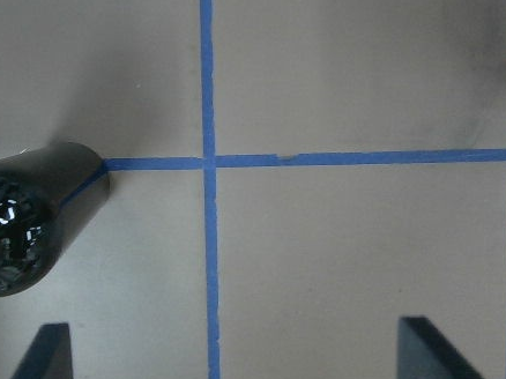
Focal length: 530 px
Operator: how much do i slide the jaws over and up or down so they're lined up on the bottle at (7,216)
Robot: 104 mm left, 8 mm up
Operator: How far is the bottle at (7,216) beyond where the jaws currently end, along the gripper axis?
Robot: 108 mm
